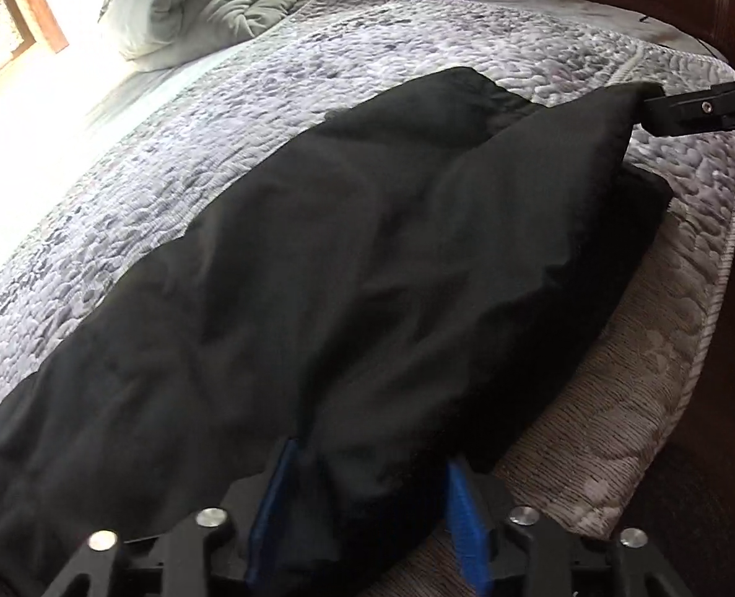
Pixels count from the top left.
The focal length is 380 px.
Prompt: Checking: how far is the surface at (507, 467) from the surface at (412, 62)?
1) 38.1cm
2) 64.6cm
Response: 1

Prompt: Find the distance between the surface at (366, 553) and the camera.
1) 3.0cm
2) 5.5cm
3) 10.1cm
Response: 3

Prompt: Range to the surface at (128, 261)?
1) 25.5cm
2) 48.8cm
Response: 1

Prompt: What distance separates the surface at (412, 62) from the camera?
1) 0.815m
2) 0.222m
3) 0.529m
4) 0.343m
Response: 4

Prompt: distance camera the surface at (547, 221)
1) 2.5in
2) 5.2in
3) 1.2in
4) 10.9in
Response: 2

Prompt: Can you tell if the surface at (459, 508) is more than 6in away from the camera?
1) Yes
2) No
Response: 2

